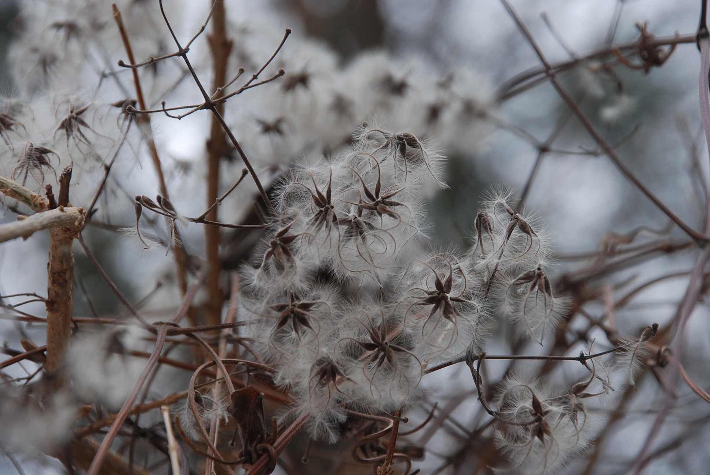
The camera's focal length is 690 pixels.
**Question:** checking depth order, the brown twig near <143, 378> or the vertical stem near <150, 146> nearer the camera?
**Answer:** the brown twig

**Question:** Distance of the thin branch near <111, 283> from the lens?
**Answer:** 0.210 m

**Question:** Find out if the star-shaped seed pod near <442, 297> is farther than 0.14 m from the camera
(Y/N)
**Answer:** Y

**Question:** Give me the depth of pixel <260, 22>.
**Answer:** 0.381 m

